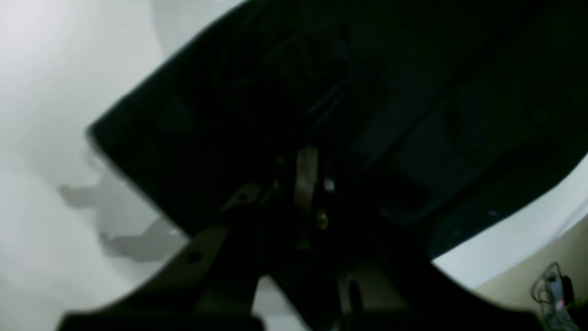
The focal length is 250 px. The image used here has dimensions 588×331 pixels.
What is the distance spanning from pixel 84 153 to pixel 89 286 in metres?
0.11

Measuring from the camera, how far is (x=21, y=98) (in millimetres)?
131

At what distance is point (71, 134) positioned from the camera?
13.8 cm

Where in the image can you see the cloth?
[368,92]

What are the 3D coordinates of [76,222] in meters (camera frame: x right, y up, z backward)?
(-0.145, -0.035, -0.160)

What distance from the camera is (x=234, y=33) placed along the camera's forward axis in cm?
11.1

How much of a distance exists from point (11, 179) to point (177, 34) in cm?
14.0

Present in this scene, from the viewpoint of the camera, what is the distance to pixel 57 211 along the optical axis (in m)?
0.16

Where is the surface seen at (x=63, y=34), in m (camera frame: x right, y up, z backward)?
(-0.116, 0.066, -0.121)

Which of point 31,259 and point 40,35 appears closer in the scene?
point 40,35

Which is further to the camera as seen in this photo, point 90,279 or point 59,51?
point 90,279

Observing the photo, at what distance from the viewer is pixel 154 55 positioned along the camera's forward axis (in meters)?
0.12

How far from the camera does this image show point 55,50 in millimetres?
123

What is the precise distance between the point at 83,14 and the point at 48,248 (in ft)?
0.51

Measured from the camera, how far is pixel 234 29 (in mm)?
112

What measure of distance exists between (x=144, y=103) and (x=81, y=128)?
50mm

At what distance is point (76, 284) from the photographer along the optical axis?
0.590 ft

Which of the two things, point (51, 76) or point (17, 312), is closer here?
point (51, 76)
